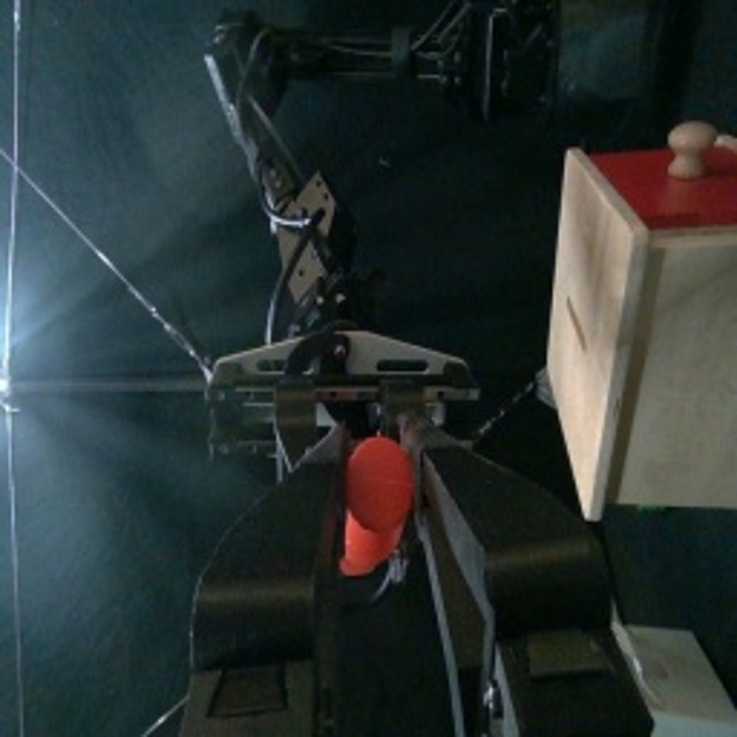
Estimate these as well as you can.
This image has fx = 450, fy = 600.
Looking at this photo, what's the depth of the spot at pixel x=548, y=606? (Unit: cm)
7.1 centimetres or so.
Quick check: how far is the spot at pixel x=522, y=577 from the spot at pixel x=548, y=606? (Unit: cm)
It's about 0.5 centimetres.
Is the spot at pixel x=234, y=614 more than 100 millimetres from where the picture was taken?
nope
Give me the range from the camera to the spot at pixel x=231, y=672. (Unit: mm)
69 millimetres from the camera.
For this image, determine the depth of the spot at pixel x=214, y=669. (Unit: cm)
About 6.9 centimetres.
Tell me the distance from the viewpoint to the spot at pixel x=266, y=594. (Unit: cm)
It's about 7.0 centimetres away.
